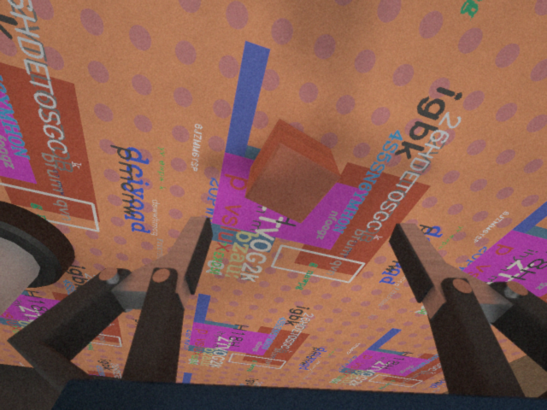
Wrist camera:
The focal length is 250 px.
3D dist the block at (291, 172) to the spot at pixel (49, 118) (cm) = 15.2
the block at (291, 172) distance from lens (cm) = 12.6
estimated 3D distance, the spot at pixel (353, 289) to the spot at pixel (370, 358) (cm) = 17.4
